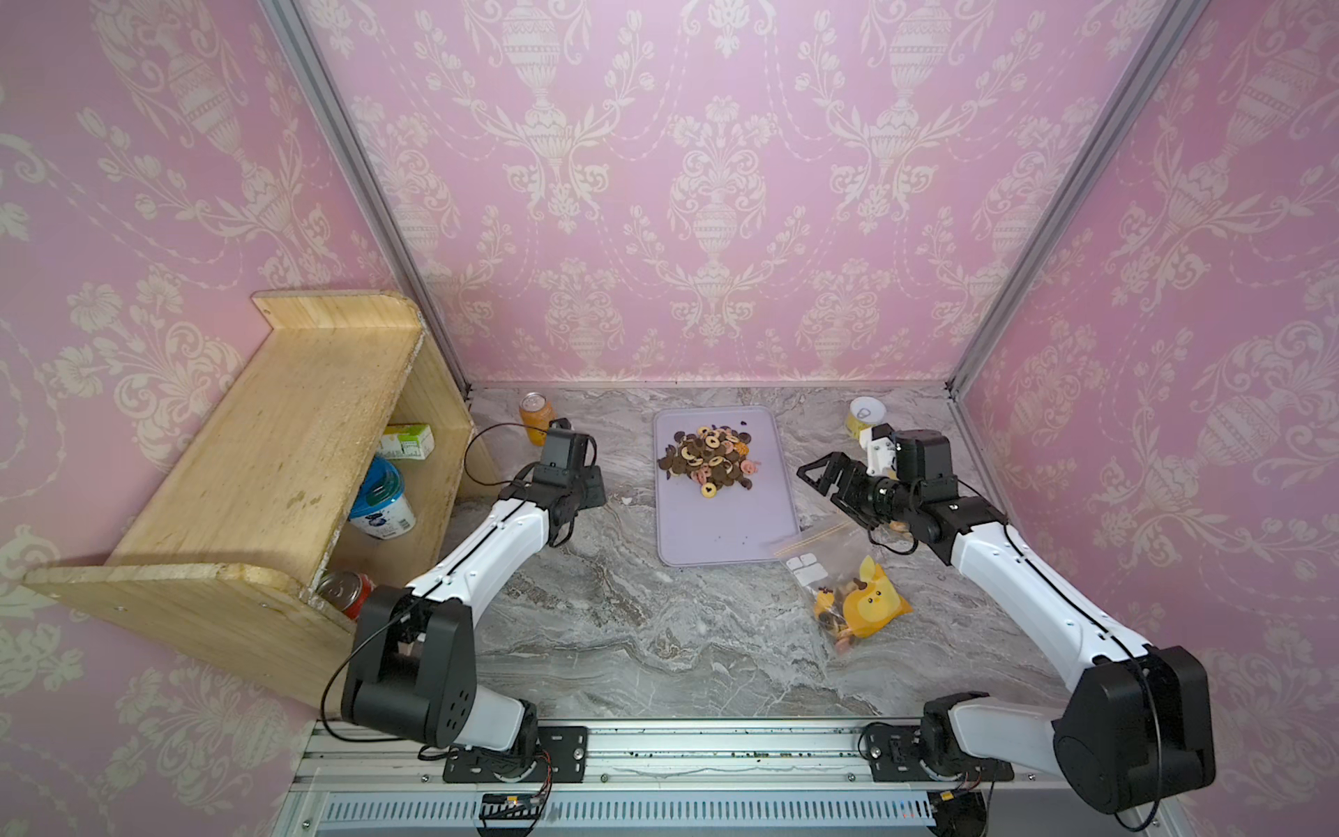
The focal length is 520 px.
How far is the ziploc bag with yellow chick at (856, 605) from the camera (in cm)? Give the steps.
Physical size ≈ 14.7 cm
Edge pixels: (820, 629), (893, 581)
Apparent size = √((893 - 820)² + (629 - 581)²) = 87 px
Depth = focal length · physical size / apparent size = 520 · 14.7 / 87 = 87.9 cm
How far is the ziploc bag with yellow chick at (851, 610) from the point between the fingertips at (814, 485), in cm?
21.2
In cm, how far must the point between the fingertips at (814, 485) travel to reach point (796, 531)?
16.5
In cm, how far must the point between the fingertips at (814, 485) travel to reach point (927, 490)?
21.7
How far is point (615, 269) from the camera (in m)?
1.03
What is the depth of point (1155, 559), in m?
0.76
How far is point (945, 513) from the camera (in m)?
0.60
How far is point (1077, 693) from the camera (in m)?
0.43
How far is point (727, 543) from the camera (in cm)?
96.8
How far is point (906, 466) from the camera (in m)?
0.67
